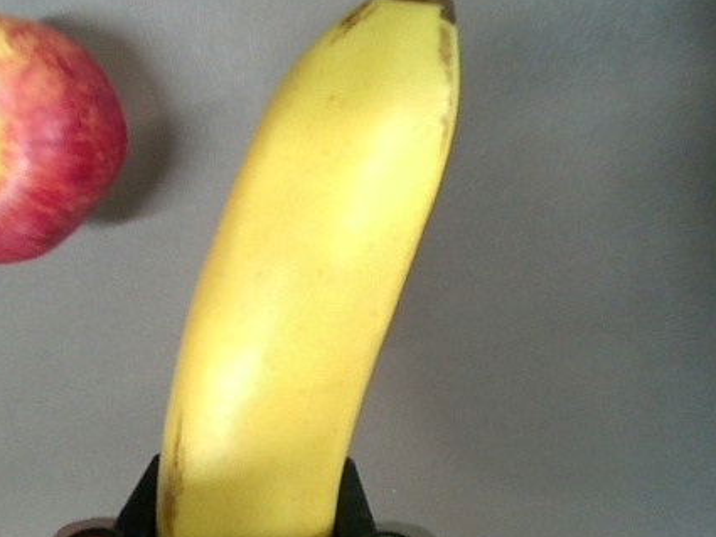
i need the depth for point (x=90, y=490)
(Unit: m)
The camera is 0.272 m from point (x=90, y=490).

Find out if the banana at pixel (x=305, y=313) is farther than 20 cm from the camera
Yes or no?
no

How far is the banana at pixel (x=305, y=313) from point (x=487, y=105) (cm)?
Somewhere around 14.9 cm.

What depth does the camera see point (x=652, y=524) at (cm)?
Looks like 28.8 cm.

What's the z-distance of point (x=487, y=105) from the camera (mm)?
234 mm.

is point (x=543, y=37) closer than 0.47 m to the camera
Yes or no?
yes

